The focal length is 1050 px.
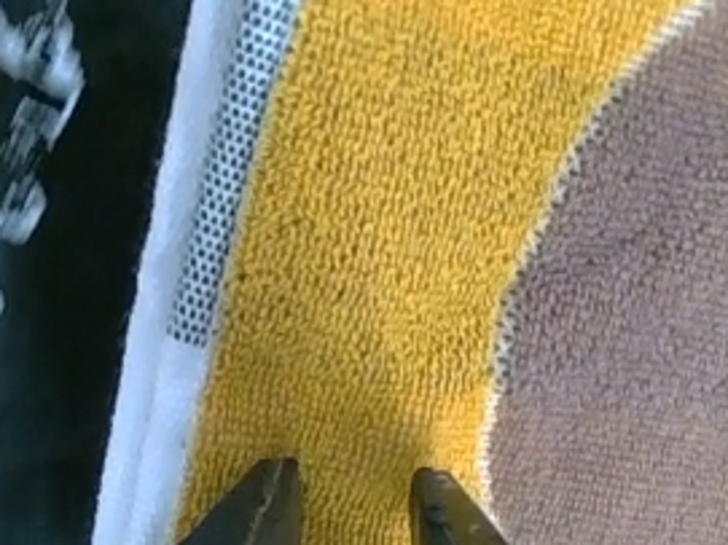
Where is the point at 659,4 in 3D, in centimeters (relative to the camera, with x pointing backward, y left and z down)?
(-14.6, -4.0, -3.6)

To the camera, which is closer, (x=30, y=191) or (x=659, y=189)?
(x=30, y=191)

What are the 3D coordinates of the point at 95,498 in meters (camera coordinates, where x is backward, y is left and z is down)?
(-0.146, 0.038, 0.032)

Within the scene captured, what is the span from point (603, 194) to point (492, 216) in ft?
0.056

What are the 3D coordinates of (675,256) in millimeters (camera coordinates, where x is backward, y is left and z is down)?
(-157, -47, -2)

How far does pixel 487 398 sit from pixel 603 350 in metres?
0.019

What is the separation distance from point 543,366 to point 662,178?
3.2cm

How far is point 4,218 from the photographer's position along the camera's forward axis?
13.3cm

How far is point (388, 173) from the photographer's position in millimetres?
141

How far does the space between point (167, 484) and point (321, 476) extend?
0.86 inches

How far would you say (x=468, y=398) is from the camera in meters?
0.153

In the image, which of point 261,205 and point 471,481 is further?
point 471,481

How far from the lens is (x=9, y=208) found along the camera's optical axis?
133mm

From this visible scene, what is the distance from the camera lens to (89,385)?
0.142m

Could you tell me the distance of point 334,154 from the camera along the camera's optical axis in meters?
0.138

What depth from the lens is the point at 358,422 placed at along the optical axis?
0.148m

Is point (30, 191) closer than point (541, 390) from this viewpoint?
Yes

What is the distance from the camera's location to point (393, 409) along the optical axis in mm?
150

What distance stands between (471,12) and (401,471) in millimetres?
65

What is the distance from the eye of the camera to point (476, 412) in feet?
0.506
